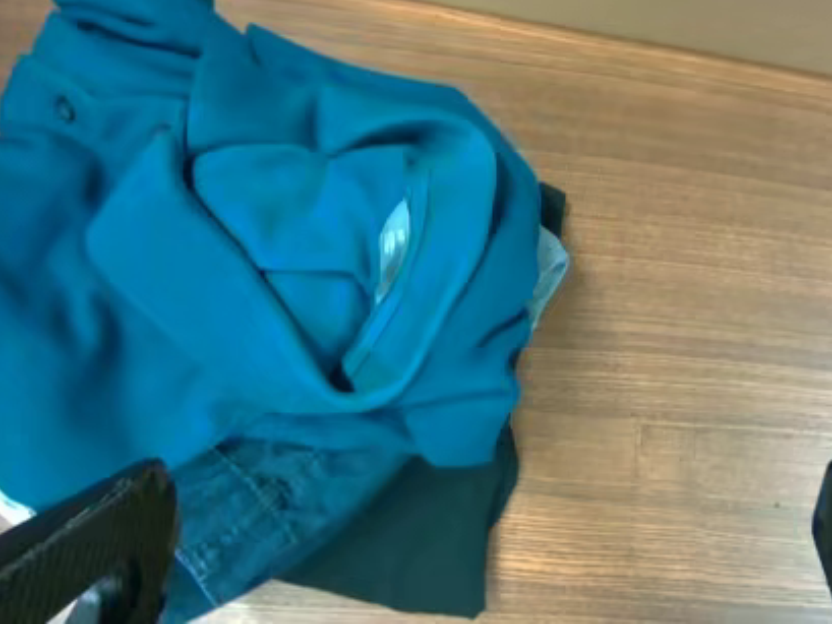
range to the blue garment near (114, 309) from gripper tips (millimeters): 250
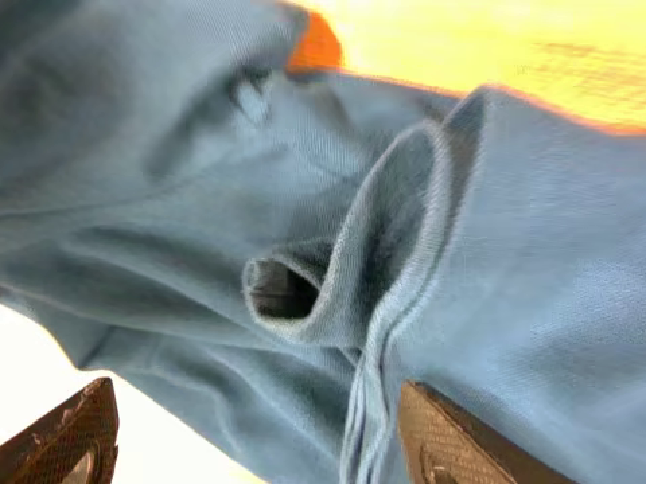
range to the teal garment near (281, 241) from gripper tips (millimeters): 110
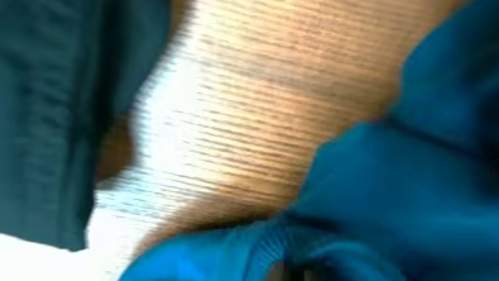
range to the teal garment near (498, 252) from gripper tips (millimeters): 55
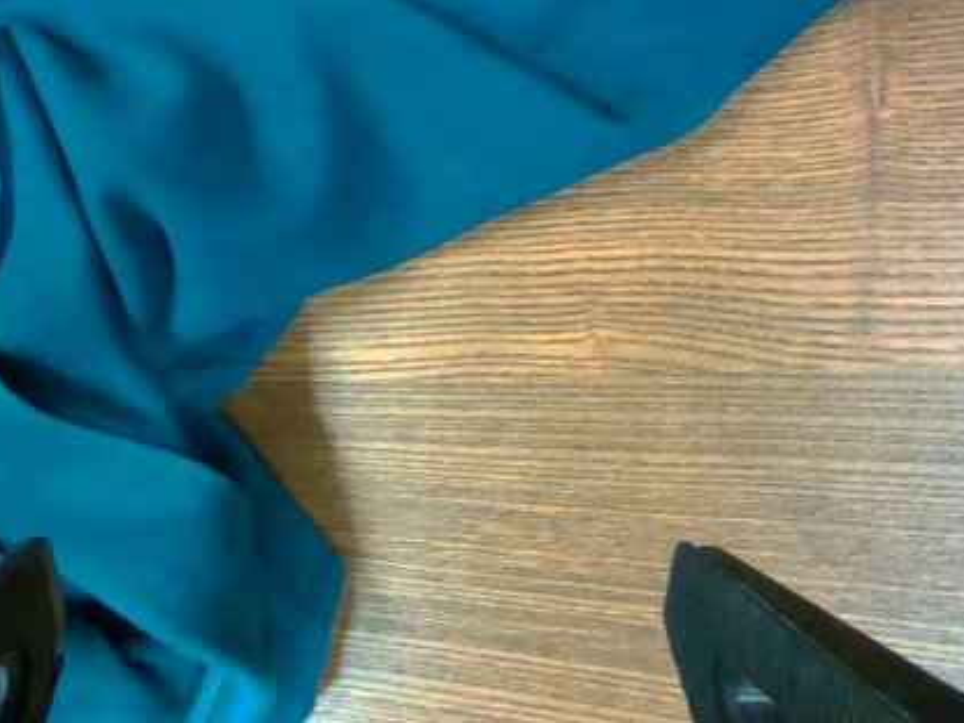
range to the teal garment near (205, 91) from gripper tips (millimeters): 175
